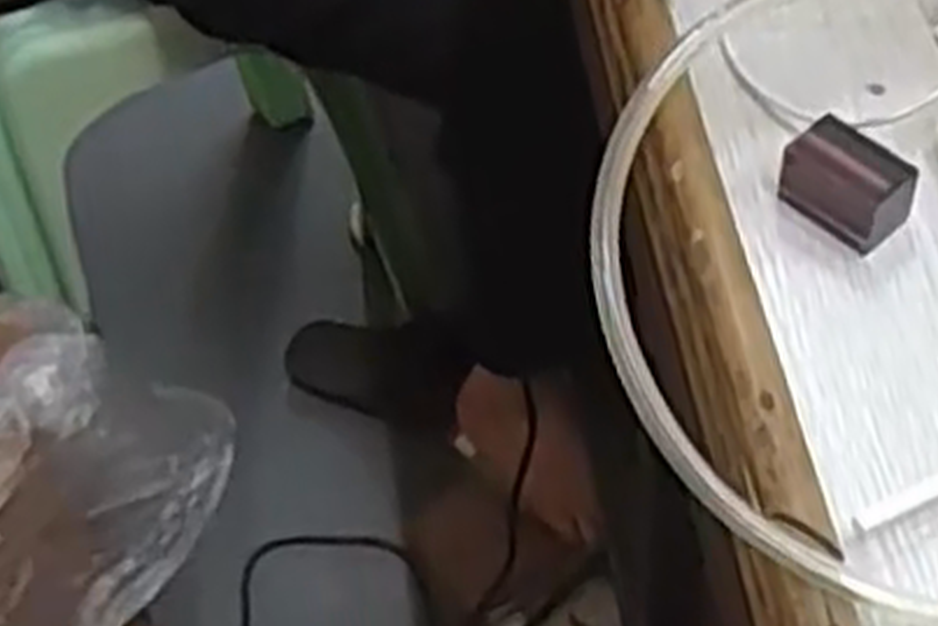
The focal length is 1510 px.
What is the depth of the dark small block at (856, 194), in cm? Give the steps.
Edges: (786, 145), (905, 223)
True size ≈ 4.6 cm
Size in pixels = √((905 - 786)² + (223 - 145)²) = 142 px
Depth = focal length · true size / size in pixels = 1510 · 4.6 / 142 = 48.9 cm
